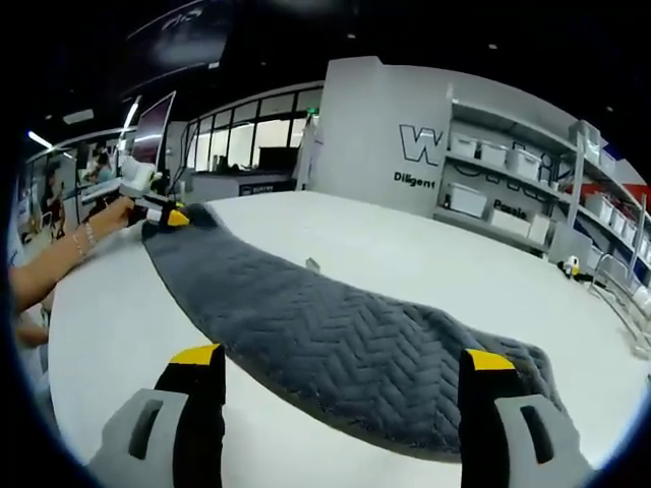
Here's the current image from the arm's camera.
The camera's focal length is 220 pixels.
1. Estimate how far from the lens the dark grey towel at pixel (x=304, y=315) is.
About 208 mm from the camera.
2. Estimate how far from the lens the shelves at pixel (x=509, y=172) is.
About 1389 mm from the camera.
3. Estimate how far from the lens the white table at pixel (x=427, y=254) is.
About 460 mm from the camera.
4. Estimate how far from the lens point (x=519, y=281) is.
About 387 mm from the camera.
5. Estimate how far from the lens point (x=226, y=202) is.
About 709 mm from the camera.
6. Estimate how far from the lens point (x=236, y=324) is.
About 180 mm from the camera.
